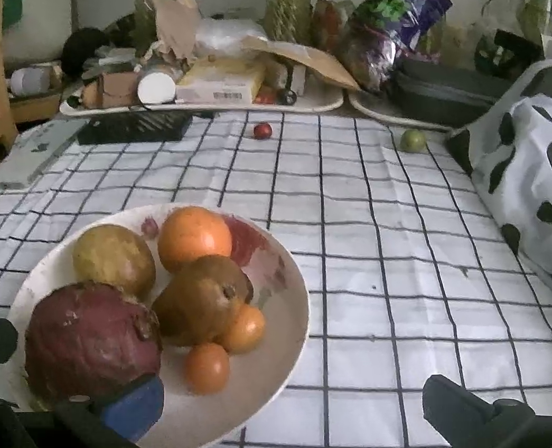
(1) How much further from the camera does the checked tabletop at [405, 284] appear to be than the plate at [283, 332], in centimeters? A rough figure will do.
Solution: Roughly 6cm
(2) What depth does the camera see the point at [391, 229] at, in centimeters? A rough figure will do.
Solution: Roughly 34cm
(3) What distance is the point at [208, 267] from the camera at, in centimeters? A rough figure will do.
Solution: Roughly 21cm
